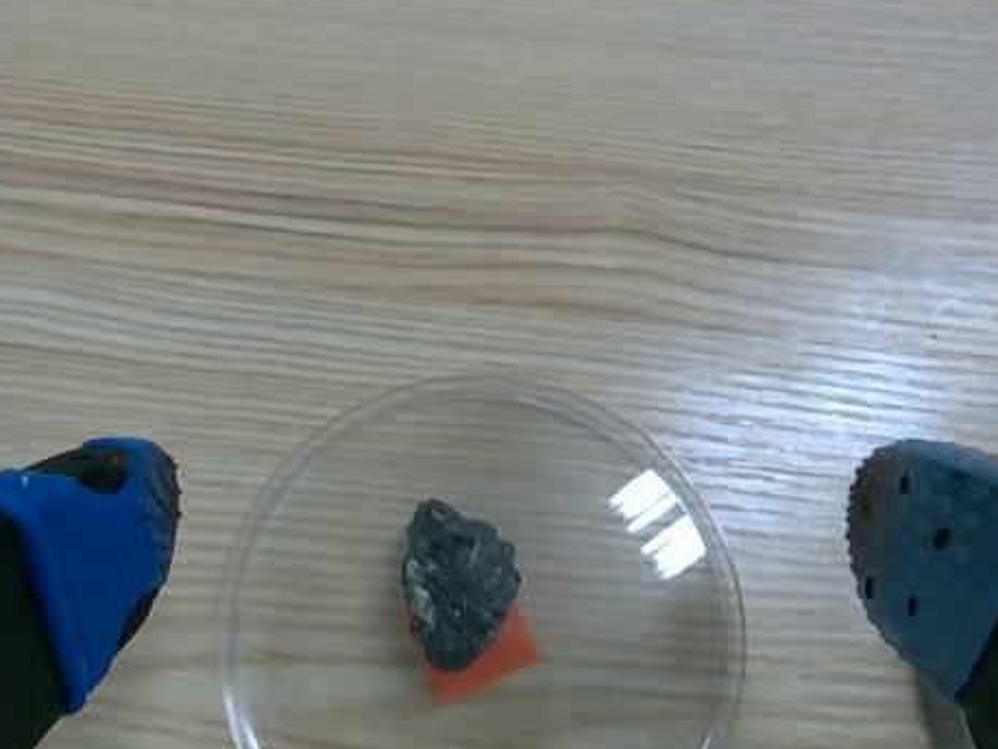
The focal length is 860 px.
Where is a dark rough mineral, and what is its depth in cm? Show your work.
Position in the image: (463, 580)
Opposite edges: (422, 644), (481, 520)
Size in the image = √((481 - 422)² + (644 - 520)²) = 137 px
Physical size ≈ 2.5 cm
Depth = focal length × physical size / size in the image = 860 × 2.5 / 137 = 15.7 cm
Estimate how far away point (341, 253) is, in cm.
18.7
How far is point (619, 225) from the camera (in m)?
0.19
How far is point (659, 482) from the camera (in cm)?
17.0
